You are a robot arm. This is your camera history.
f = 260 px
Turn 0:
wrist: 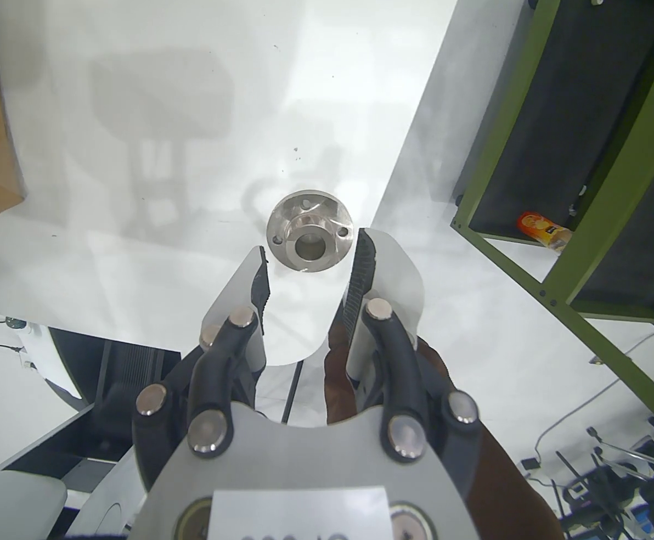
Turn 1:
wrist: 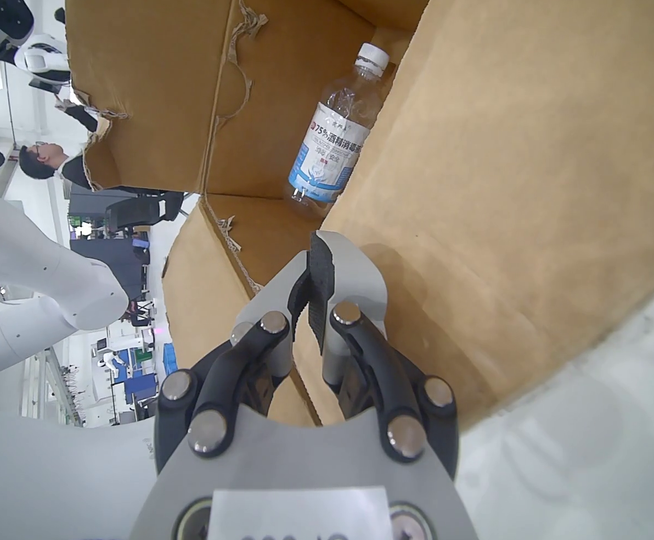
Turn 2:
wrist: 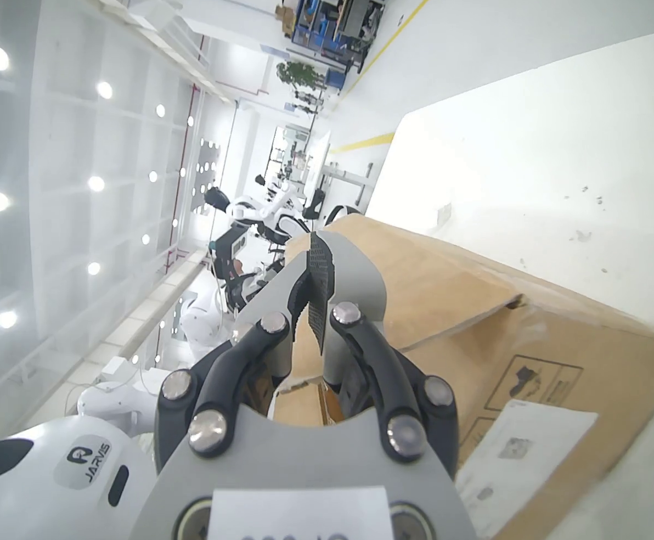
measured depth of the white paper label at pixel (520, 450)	0.14 m
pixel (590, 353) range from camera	0.13 m
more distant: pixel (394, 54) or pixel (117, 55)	pixel (117, 55)
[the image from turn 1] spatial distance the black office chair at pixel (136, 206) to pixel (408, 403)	1.89 m
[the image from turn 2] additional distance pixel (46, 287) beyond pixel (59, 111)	0.45 m
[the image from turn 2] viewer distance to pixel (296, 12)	4.21 m
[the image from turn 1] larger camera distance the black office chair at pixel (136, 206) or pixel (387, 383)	the black office chair at pixel (136, 206)
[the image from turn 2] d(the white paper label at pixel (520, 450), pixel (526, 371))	0.05 m
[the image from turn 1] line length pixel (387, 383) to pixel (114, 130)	0.29 m
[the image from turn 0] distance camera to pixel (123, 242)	0.17 m
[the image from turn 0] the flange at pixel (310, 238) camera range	0.15 m
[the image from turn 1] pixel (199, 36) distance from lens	0.20 m
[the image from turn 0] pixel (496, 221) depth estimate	0.72 m
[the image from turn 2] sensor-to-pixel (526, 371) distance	0.12 m
